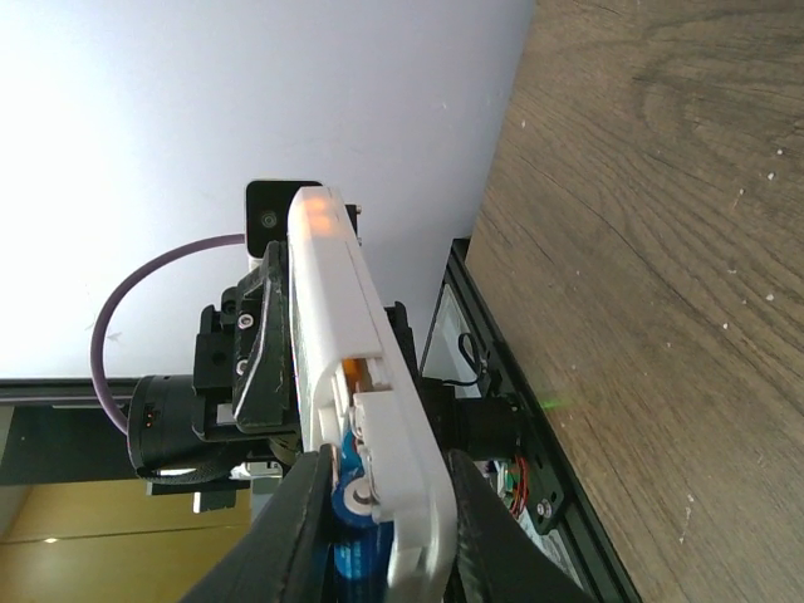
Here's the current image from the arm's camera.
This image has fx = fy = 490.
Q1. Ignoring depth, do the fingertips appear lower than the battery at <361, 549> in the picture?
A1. no

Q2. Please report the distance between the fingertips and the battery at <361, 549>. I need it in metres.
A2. 0.023 m

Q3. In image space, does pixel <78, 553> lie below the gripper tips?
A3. yes

